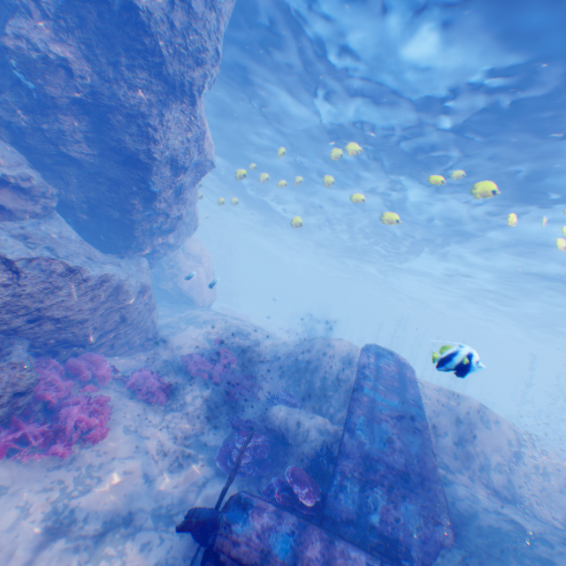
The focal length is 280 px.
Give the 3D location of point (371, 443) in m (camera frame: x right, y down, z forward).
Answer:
(2.23, 4.03, 7.11)

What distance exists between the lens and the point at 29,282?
6.18m

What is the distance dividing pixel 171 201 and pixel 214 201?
27878mm

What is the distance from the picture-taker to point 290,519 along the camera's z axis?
483 cm

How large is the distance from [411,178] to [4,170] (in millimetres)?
16296

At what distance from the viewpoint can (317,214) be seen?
26.7m

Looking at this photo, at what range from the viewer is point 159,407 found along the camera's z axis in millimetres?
9008

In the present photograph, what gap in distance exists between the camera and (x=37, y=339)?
7.04 m

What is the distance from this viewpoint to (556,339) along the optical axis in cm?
4038

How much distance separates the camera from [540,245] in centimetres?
1691

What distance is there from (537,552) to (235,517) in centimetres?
560

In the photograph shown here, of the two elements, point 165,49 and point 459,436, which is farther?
point 459,436

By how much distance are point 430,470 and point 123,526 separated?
21.8 feet

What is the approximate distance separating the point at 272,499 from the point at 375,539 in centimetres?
216

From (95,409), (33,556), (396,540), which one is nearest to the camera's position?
(33,556)

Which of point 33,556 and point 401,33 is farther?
point 401,33

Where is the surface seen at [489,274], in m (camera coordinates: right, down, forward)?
(18.28, -0.74, 25.05)

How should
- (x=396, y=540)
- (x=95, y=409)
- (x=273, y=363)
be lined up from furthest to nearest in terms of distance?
1. (x=273, y=363)
2. (x=95, y=409)
3. (x=396, y=540)

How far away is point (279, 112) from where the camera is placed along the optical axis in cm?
1394

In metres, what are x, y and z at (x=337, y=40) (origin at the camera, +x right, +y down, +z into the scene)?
(1.76, -7.87, 9.18)

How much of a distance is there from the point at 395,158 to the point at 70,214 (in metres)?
14.1

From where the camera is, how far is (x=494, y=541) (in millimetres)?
5570

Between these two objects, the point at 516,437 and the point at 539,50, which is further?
the point at 516,437
